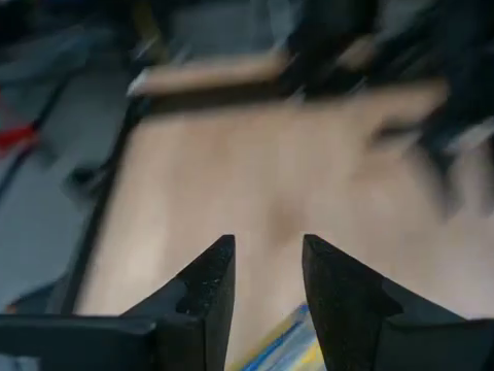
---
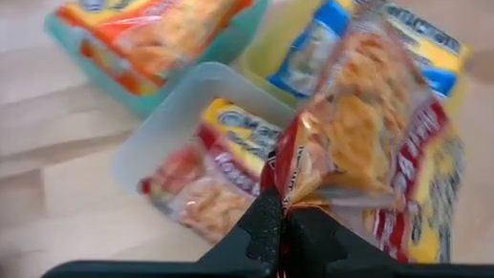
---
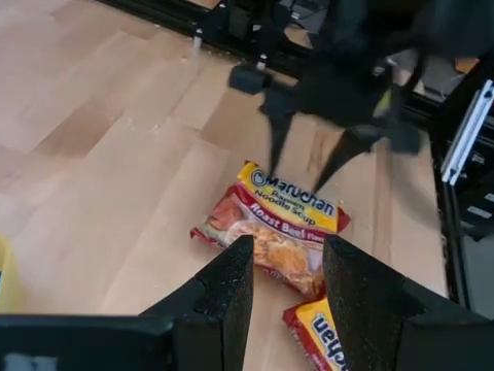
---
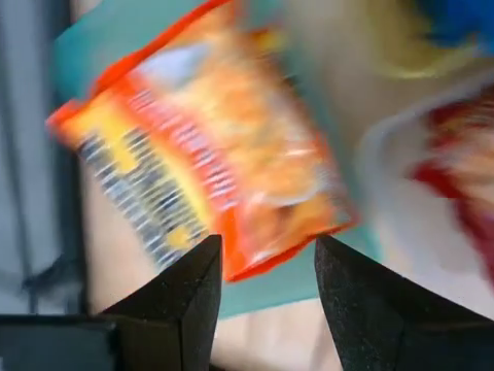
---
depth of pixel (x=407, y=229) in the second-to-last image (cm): 41.0
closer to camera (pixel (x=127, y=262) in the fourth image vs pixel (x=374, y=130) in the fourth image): pixel (x=374, y=130) in the fourth image
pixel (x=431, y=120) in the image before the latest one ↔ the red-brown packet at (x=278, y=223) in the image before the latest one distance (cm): 37.9
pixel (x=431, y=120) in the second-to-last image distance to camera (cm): 54.3
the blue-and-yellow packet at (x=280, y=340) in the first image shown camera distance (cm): 34.9
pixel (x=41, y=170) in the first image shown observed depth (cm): 201.0
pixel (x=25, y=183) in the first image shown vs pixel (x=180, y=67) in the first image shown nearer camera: pixel (x=180, y=67) in the first image shown
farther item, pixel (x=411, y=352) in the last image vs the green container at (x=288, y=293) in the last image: green container at (x=288, y=293) in the last image
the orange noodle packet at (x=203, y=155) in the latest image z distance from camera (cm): 15.9
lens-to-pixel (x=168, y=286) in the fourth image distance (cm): 6.9
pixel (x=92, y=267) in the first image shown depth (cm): 44.4
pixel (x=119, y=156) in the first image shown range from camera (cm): 56.7
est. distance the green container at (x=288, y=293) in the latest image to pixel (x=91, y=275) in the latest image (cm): 21.5
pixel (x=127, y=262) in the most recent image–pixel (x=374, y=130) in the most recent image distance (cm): 23.0
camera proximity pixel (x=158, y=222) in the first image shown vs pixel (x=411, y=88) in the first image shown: pixel (x=158, y=222) in the first image shown
